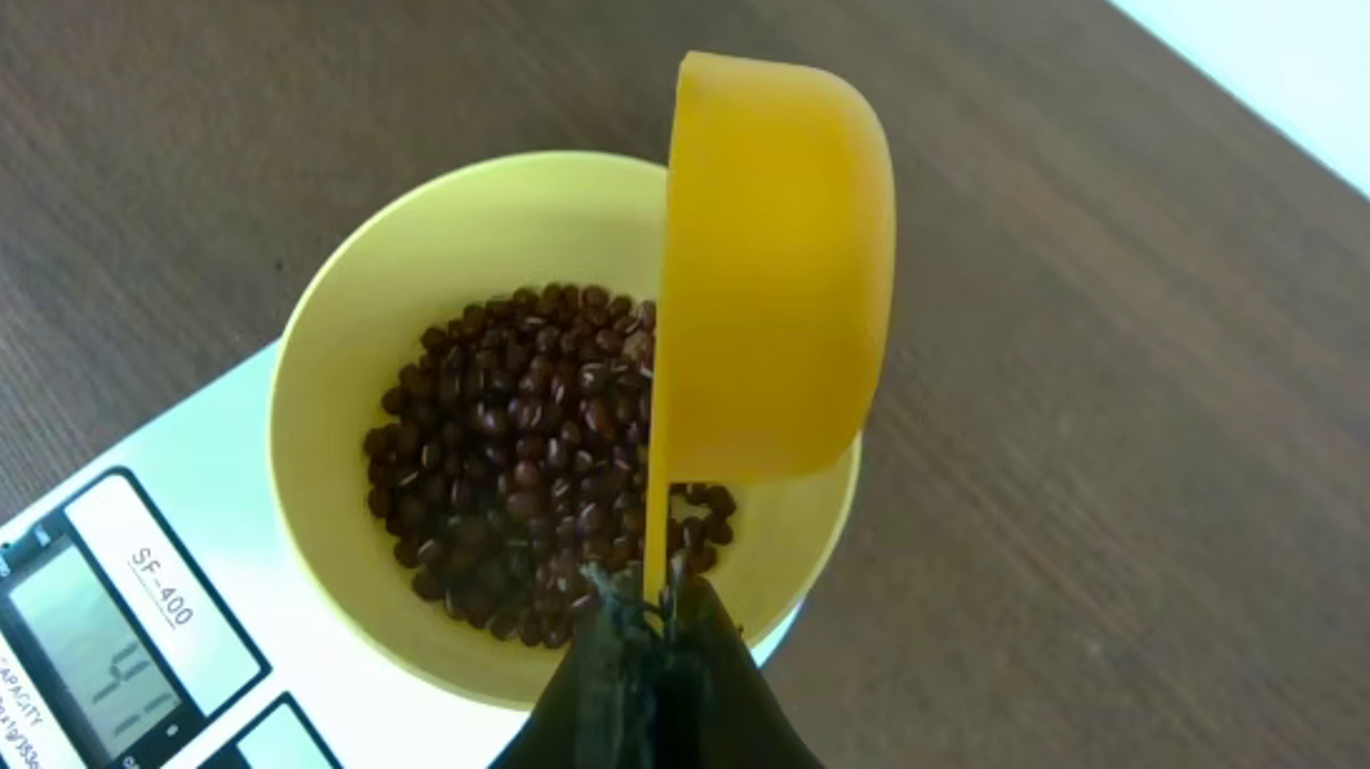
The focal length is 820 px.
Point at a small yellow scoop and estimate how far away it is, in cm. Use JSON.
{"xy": [780, 184], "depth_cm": 9.9}
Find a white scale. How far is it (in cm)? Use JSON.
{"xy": [128, 642], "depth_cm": 19.2}
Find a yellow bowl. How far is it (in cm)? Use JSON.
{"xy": [552, 216], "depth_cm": 20.2}
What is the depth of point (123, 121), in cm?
27.7
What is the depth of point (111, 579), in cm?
19.7
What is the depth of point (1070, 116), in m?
0.345
